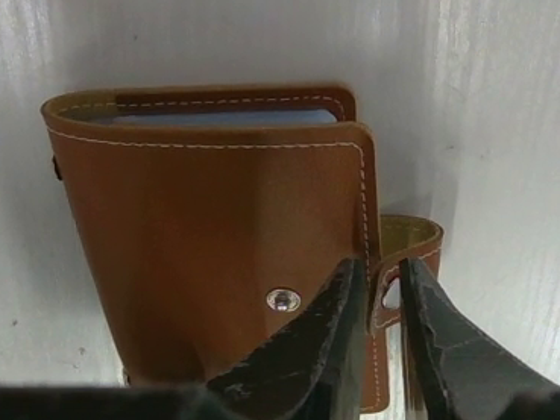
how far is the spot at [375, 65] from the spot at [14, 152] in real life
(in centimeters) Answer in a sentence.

Measured in 3D, the distance from the spot at [14, 152] to the spot at [375, 65] is 9.3 centimeters.

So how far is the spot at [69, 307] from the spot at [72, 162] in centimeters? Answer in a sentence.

The direct distance between the spot at [69, 307] and the spot at [72, 162] works out to 6.3 centimeters.

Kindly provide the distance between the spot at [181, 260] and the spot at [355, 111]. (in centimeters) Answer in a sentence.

The spot at [355, 111] lies at a distance from the spot at [181, 260] of about 5.5 centimeters.

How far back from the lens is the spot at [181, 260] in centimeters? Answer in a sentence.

Along the camera's viewing axis, the spot at [181, 260] is 16.1 centimeters out.

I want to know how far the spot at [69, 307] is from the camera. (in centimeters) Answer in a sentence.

Seen from the camera, the spot at [69, 307] lies at a depth of 20.3 centimeters.

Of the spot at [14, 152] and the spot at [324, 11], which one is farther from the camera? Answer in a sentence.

Between the spot at [324, 11] and the spot at [14, 152], the greater distance from the camera belongs to the spot at [14, 152].

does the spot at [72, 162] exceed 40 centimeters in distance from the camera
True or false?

false

